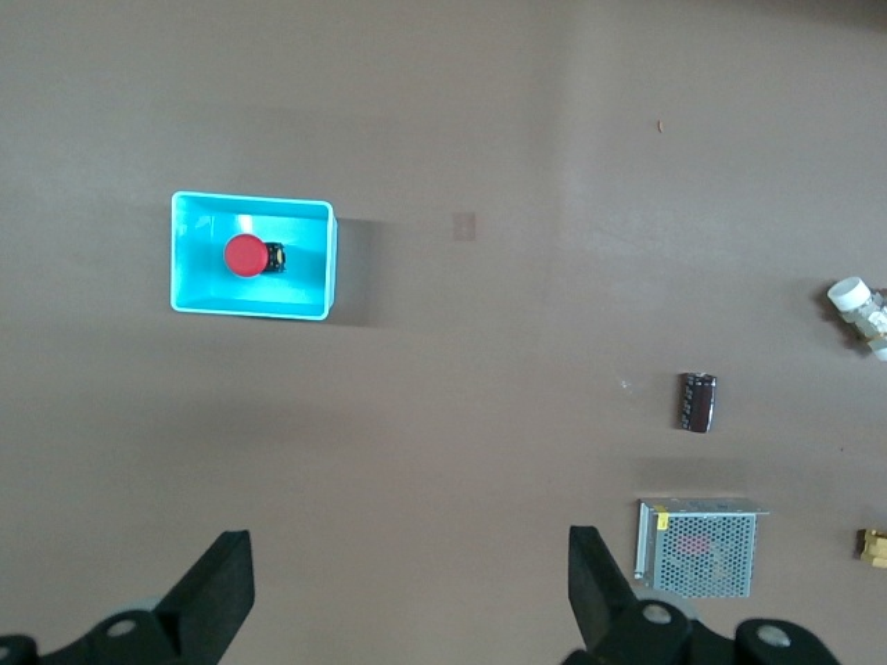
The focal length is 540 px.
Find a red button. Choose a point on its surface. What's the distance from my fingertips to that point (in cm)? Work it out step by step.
Where the fingertips would meet: pixel (414, 541), depth: about 16.4 cm
Red button: pixel (244, 250), depth: about 47.9 cm
Forward = object depth - fingertip depth = 47.9 - 16.4 = 31.5 cm
Right of the fingertips: about -17.2 cm
Down from the fingertips: about -14.1 cm
Straight-line distance = sqrt(forward^2 + right^2 + down^2) = sqrt(31.5^2 + (-17.2)^2 + (-14.1)^2) = 38.6 cm
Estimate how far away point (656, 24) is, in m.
0.549
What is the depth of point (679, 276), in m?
0.580
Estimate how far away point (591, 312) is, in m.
0.580
